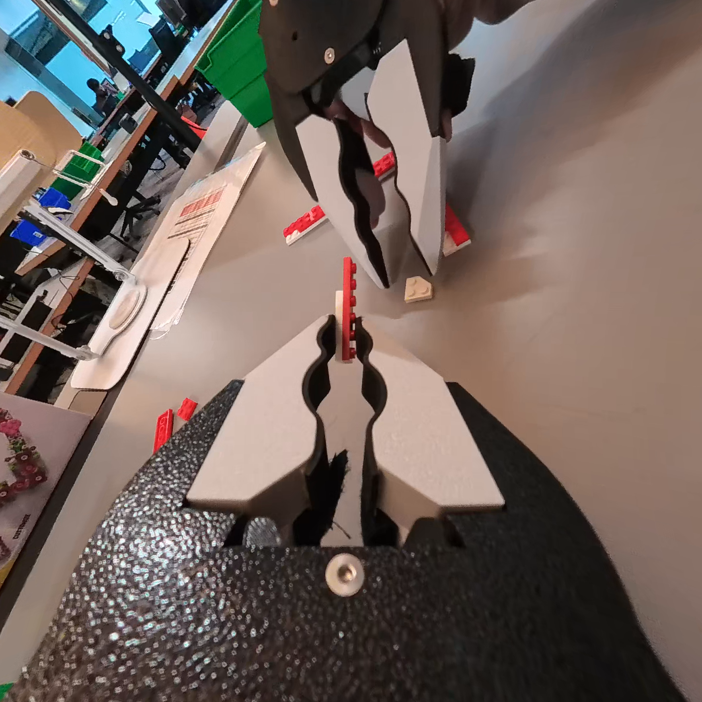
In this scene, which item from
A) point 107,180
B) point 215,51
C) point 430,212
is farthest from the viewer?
point 107,180

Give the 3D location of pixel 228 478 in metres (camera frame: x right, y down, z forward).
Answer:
(-0.026, 0.027, 0.067)

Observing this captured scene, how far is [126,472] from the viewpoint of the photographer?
0.27 meters

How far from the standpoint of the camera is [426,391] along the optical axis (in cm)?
9.2

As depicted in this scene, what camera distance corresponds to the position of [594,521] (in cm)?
11.2

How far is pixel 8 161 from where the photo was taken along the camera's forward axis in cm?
34.6

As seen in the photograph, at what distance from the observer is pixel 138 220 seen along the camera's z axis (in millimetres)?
3963

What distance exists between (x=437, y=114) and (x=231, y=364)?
21.5 centimetres

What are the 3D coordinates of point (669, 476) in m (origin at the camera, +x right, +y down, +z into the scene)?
(0.104, 0.041, 0.108)

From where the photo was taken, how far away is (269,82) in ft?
0.58

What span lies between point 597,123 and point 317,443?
0.756 feet

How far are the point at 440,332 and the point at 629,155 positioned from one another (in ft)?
0.41

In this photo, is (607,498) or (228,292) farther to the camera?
(228,292)

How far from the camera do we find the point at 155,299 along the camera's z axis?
0.40 m

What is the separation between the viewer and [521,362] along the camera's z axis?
0.15 metres

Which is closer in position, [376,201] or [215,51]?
[376,201]

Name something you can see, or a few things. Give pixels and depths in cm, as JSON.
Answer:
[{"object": "red plate", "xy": [348, 301], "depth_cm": 14.1}, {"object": "bench", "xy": [580, 342], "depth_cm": 13.8}]

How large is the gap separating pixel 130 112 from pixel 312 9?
5979 millimetres
